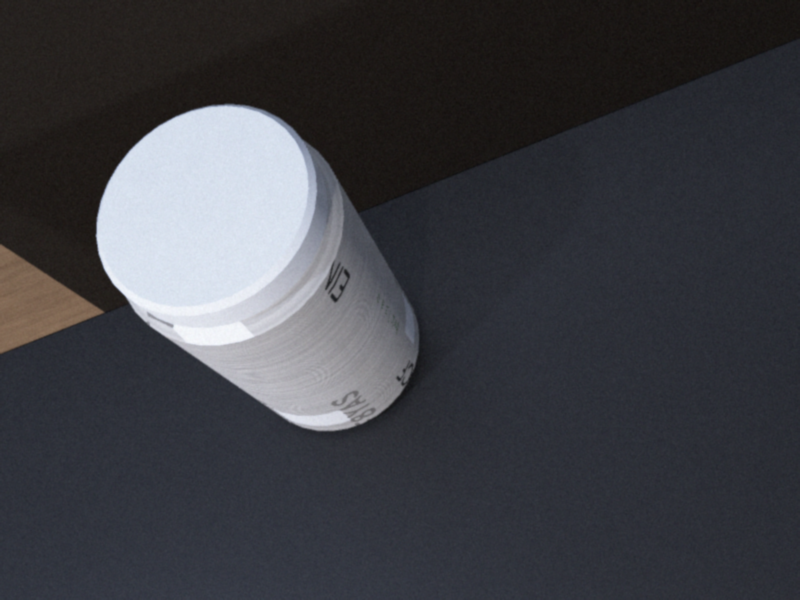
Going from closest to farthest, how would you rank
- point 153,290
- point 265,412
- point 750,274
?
point 153,290 < point 750,274 < point 265,412

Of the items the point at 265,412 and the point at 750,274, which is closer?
the point at 750,274

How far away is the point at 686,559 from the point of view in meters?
0.332

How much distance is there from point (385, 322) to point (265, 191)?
8.7 centimetres

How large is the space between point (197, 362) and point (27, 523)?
0.349 feet

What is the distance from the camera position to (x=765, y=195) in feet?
1.238

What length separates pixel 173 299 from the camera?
25.4 centimetres

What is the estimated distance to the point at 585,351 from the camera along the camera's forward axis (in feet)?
1.214

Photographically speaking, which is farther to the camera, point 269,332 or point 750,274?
point 750,274

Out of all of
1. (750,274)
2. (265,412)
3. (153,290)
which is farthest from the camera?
(265,412)

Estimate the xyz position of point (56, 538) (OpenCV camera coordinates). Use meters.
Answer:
(-0.156, 0.109, 0.393)

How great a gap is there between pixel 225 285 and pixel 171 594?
0.604 ft

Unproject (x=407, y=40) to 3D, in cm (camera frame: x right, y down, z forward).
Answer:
(0.7, -24.1, 80.2)

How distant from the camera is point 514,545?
0.348 metres

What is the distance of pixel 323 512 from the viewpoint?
0.370m

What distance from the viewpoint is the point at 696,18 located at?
2.973ft

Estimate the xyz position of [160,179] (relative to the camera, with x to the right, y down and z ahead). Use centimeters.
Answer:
(-7.5, -3.8, 27.1)

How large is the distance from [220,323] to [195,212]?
35 mm

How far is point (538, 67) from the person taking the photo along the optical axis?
0.899 meters

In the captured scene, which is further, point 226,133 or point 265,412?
point 265,412

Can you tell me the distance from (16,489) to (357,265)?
227mm

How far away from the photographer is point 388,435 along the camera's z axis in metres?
0.376

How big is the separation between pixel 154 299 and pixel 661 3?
758mm
